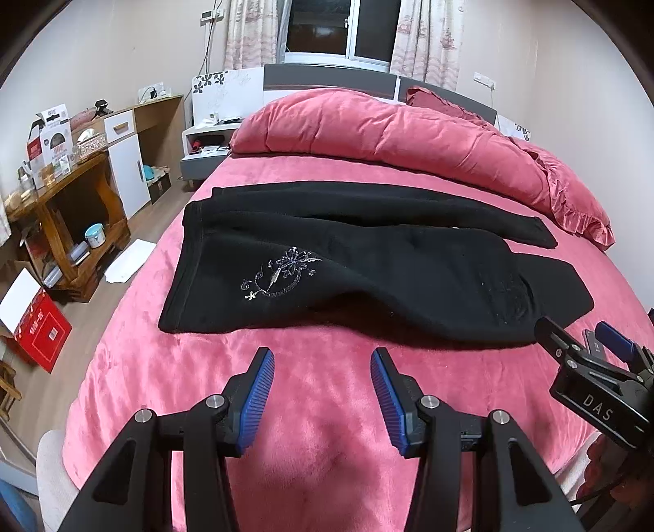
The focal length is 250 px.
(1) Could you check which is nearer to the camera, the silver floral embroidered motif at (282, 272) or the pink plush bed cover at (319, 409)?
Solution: The pink plush bed cover
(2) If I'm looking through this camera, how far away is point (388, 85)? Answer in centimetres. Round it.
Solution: Roughly 134 cm
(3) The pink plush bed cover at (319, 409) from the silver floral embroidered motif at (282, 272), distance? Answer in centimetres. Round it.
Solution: Roughly 15 cm
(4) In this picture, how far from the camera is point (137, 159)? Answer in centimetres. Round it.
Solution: Roughly 106 cm
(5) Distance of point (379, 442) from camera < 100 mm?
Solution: No
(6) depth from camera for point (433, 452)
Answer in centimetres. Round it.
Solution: Roughly 5 cm
